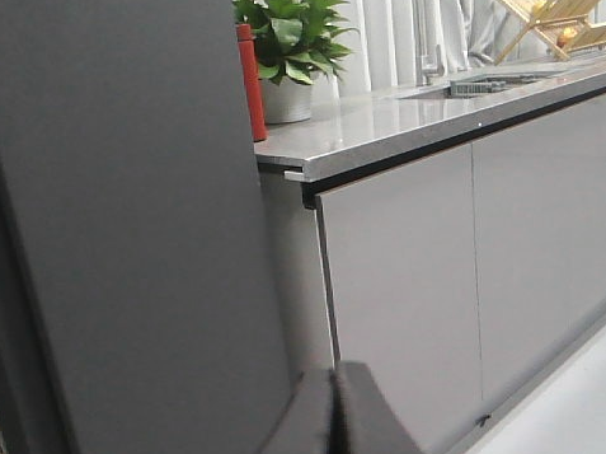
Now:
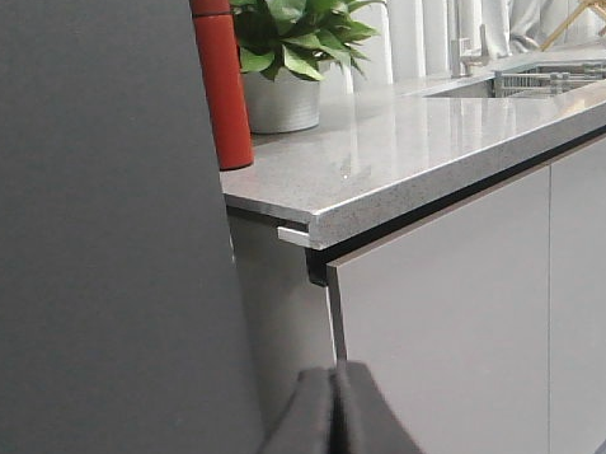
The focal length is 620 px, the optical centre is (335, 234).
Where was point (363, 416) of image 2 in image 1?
on the gripper
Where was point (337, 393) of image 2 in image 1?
on the gripper
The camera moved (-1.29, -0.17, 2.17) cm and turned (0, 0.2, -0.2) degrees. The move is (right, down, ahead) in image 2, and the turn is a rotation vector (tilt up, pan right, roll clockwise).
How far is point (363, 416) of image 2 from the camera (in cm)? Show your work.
Match in image 1: it moves with the camera, so can't triangulate
Estimated depth ≈ 9.2 cm
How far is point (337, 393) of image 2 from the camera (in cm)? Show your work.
Match in image 1: it moves with the camera, so can't triangulate
Estimated depth ≈ 9.9 cm
